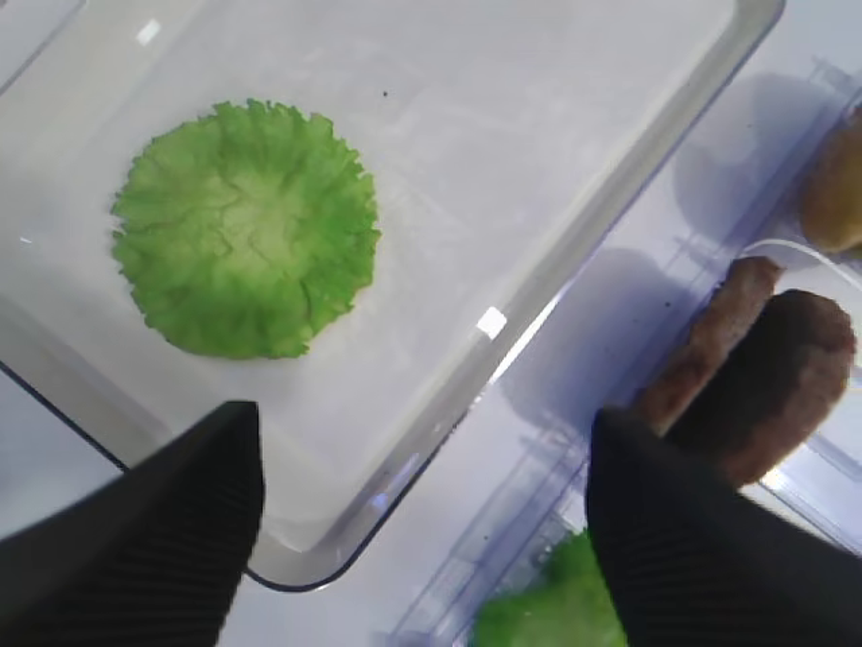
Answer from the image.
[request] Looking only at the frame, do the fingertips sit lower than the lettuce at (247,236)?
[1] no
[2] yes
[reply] 2
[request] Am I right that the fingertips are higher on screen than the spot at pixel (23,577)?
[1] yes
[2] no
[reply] 1
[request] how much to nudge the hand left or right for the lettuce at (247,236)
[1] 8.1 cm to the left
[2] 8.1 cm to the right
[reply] 1
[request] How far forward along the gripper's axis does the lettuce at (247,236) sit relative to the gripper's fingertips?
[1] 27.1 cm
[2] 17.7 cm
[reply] 2
